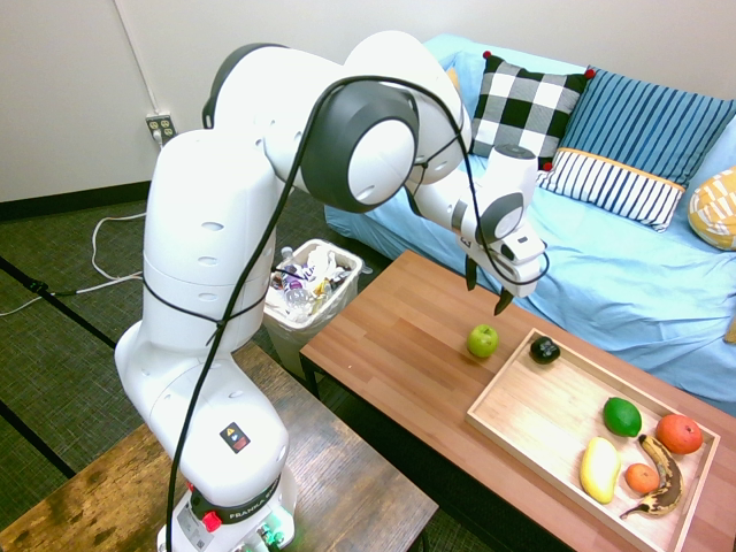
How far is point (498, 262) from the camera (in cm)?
85.0
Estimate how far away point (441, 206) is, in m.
0.73
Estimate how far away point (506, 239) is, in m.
0.79
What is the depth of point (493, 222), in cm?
69.5
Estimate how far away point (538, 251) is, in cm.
79.0
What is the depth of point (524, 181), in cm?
72.9
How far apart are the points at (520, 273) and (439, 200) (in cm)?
20.0
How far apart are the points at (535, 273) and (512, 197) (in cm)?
17.1
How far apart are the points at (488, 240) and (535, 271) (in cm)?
14.3
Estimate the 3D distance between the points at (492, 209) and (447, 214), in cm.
7.4
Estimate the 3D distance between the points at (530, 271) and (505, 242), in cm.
7.1
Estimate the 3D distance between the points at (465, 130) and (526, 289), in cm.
39.9
